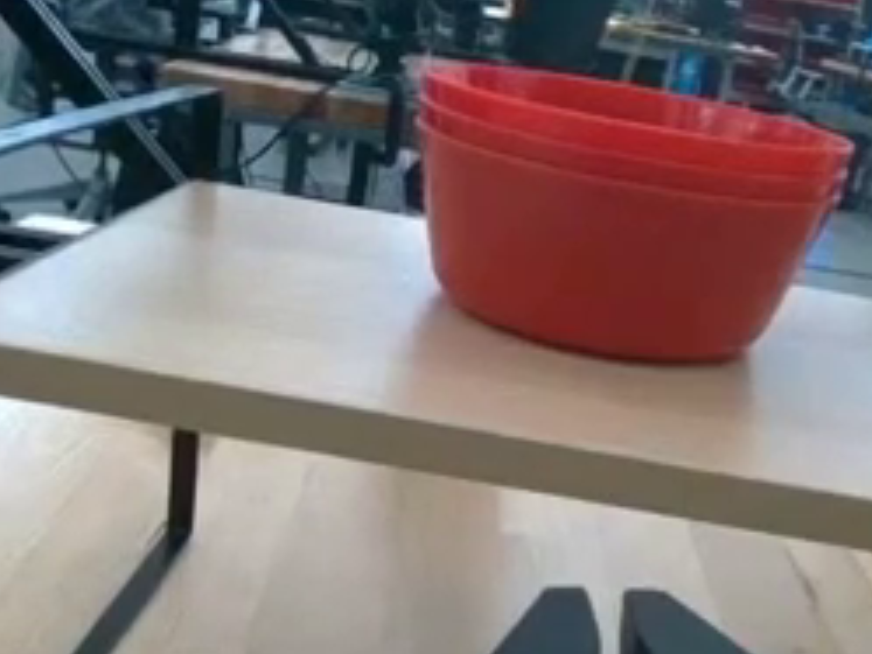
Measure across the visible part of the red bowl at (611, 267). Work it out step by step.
True size: about 10.0 cm
Edges: (428, 227), (787, 289)
Size in the image = sqrt((787 - 428)^2 + (289 - 227)^2) = 364 px
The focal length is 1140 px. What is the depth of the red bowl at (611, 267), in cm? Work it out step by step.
Depth = focal length * true size / size in the image = 1140 * 10.0 / 364 = 31.3 cm
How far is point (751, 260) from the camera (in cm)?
29.4
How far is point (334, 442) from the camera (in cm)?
24.4
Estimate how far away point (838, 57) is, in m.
2.890
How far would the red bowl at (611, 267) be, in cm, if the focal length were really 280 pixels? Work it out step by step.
Depth = focal length * true size / size in the image = 280 * 10.0 / 364 = 7.7 cm
